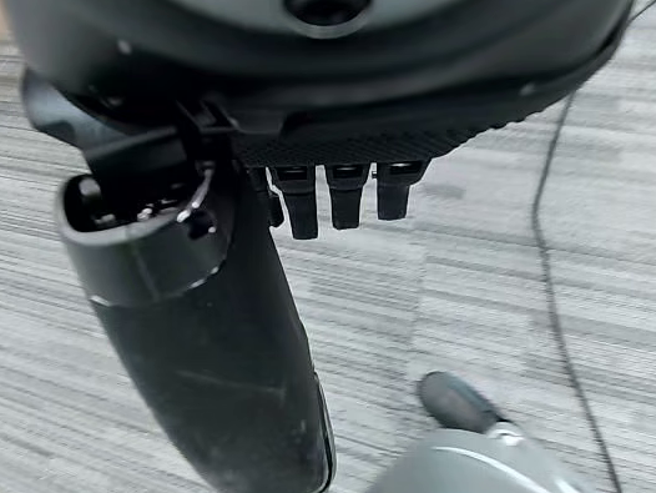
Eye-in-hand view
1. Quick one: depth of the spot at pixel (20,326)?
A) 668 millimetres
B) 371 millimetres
A
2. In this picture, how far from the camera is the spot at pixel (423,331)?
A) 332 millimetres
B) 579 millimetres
B
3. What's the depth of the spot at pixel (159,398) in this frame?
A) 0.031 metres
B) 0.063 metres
B
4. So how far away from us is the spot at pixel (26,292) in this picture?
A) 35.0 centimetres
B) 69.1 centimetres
B
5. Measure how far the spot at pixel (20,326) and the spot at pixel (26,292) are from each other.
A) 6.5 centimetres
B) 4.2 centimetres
A
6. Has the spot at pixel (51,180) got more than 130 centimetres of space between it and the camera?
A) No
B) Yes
A
